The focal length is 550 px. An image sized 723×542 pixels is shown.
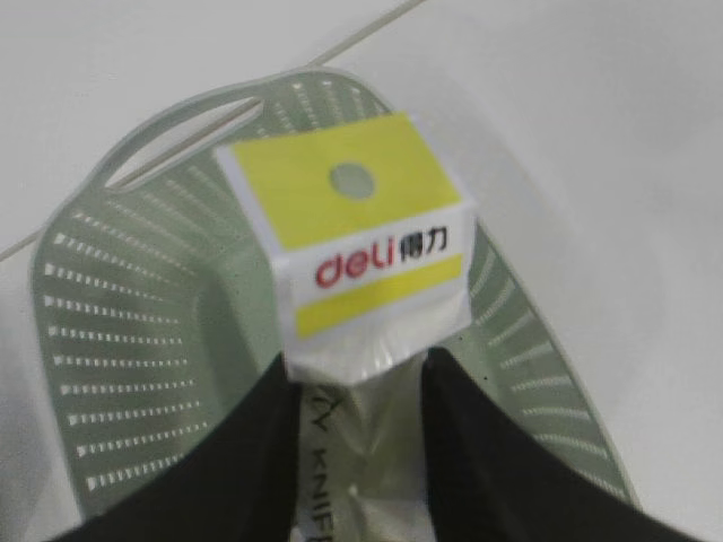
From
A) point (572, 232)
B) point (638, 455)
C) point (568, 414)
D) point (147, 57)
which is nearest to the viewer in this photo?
point (568, 414)

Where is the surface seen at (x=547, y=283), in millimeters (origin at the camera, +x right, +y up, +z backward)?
(85, -16, -258)

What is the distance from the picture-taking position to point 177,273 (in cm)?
27.2

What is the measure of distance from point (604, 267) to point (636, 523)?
210 millimetres

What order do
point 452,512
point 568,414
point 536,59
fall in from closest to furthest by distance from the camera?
point 452,512, point 568,414, point 536,59

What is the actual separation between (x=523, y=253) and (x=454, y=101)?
8.7cm

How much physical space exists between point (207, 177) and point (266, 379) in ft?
0.522

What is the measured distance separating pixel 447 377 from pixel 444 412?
11mm

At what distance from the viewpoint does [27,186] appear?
0.319 m

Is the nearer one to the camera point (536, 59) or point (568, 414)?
point (568, 414)

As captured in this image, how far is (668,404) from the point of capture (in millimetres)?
238

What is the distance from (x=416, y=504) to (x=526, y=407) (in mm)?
131

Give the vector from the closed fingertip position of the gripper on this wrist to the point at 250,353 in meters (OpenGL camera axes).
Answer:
(-0.055, -0.026, -0.155)

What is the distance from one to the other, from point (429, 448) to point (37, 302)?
0.166 meters

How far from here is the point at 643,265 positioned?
0.252 metres

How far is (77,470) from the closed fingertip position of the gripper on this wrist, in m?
0.123

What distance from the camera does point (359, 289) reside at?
3.64 inches

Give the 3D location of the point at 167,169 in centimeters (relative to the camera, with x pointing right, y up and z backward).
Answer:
(-8.0, 3.3, -22.7)

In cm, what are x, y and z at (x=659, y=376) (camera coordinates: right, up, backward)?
(12.7, -5.4, -24.1)

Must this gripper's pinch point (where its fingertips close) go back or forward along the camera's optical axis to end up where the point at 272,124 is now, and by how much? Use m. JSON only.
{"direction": "forward", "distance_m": 0.106}

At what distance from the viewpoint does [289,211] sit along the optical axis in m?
0.086

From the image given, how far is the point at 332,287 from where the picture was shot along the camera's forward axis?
0.292ft

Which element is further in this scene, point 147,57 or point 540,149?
point 147,57

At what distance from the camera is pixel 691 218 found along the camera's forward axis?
0.829ft

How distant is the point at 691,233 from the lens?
0.251 metres

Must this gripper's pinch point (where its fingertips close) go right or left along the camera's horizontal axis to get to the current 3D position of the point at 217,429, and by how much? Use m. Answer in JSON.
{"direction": "left", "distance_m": 0.021}

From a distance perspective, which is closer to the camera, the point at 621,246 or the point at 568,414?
the point at 568,414
